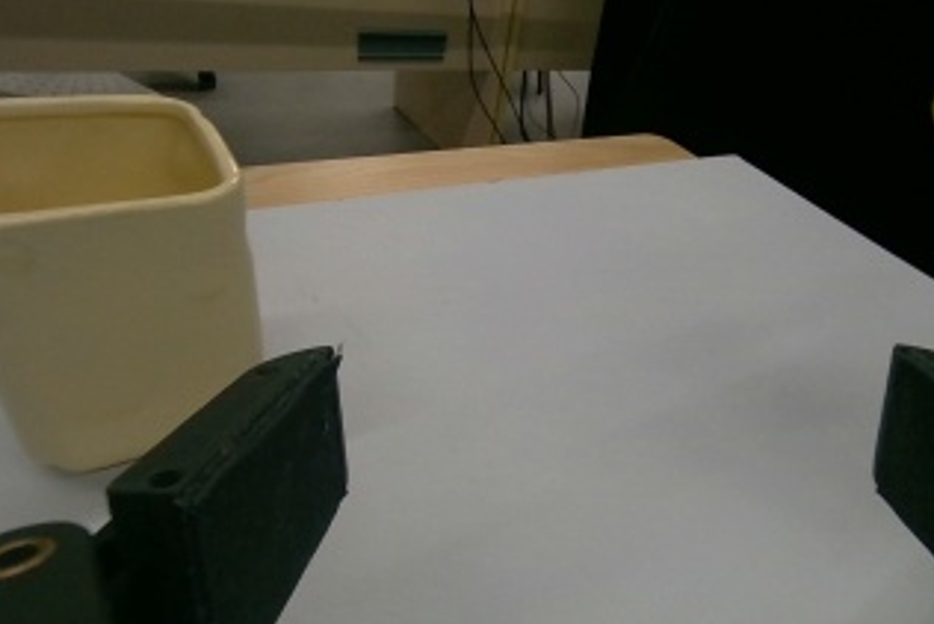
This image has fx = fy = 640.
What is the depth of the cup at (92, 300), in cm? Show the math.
Real size: about 12.9 cm
Endpoints: (66, 99), (114, 462)
Size in the image = sqrt((114 - 66)^2 + (462 - 99)^2) = 366 px
Distance from the camera = focal length * real size / size in the image = 640 * 12.9 / 366 = 22.6 cm
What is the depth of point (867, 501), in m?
0.30
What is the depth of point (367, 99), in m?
2.05
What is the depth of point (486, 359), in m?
0.33
